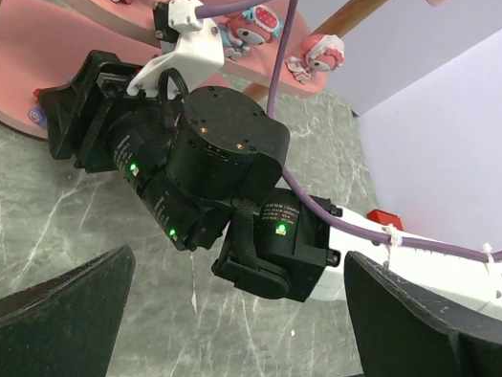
Input: What's the depth of the toy at (322,52) in this frame?
Output: Looks like 39.9 cm.
Input: Is it a move to the right to line the TCP up with the toy at (322,52)?
Output: Yes
